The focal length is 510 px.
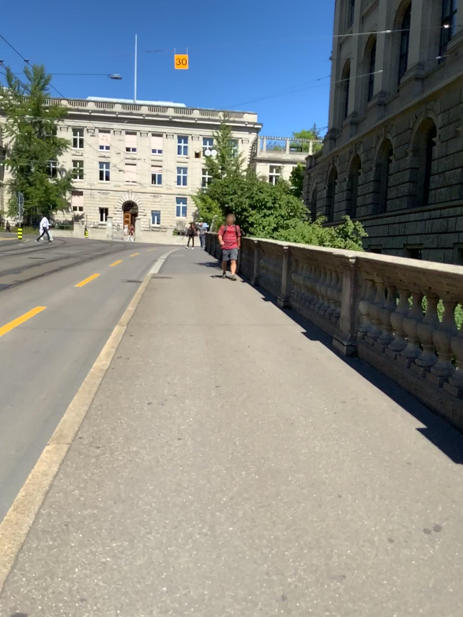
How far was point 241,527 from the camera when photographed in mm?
2336

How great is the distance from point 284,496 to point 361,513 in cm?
39

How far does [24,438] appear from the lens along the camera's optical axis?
11.0 ft

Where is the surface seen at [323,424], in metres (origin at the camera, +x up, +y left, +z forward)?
(-0.81, -0.62, 3.51)

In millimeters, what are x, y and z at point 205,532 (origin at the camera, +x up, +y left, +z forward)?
(-1012, 123, 2293)

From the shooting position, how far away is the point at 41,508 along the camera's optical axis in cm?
246

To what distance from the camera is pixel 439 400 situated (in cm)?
368

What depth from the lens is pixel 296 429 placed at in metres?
3.44

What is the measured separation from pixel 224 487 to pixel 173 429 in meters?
0.77

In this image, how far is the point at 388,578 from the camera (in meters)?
2.01

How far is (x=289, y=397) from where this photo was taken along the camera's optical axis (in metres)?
4.01

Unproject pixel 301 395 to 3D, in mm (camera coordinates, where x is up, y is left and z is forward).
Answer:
(-702, -546, 4059)

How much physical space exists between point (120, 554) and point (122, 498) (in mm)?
436

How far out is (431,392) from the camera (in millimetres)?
3797

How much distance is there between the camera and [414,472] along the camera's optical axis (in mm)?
2836

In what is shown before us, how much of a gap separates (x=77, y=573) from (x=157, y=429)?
1.37 m
